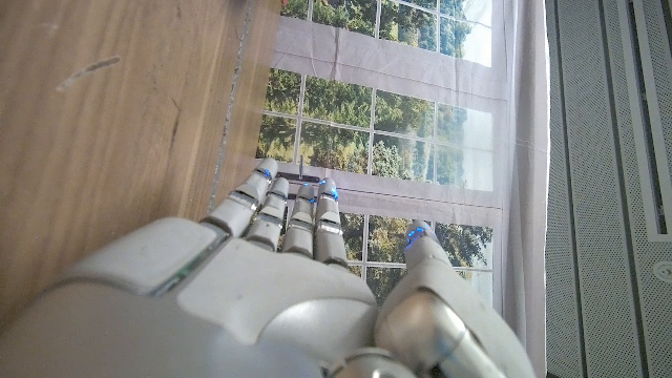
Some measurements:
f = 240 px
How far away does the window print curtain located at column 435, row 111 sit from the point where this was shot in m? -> approx. 0.692 metres
